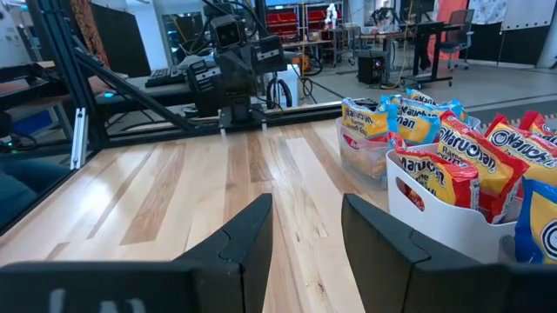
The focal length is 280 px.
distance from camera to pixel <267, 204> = 9.3 cm
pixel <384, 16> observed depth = 389.7 cm
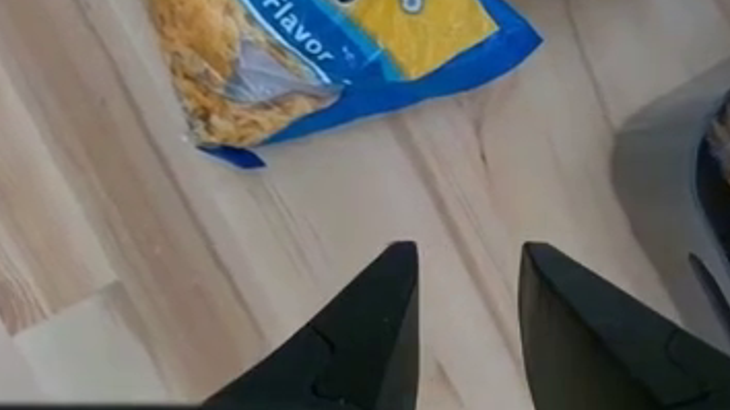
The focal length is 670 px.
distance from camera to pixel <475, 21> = 18.0 cm
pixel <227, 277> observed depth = 24.7 cm
